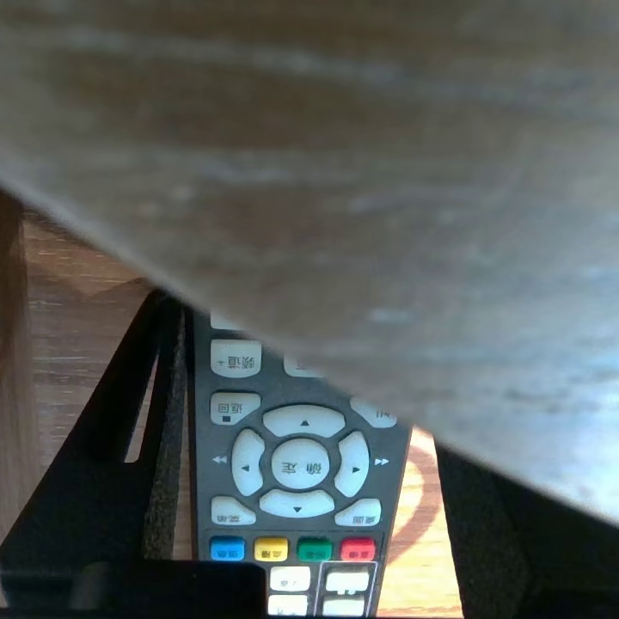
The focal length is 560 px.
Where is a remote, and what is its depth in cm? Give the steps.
Pixel: (297, 481)
Endpoints: (192, 464), (404, 464)
Apparent size = 404 − 192 = 212 px
Physical size ≈ 4.9 cm
Depth = focal length × physical size ÷ apparent size = 560 × 4.9 ÷ 212 = 12.9 cm
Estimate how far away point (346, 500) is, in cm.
13.1
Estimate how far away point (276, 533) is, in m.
0.134
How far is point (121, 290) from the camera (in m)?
0.124
